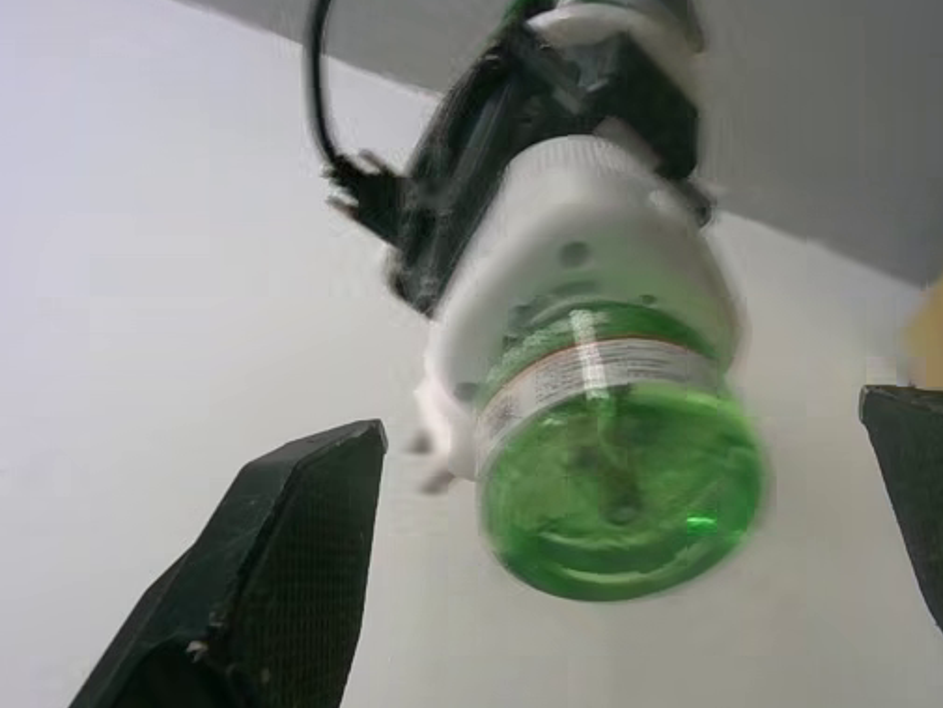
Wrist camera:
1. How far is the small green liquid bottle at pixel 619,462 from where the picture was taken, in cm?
Roughly 11.6 centimetres.
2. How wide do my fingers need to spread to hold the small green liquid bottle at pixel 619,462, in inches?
Roughly 1.7 inches.
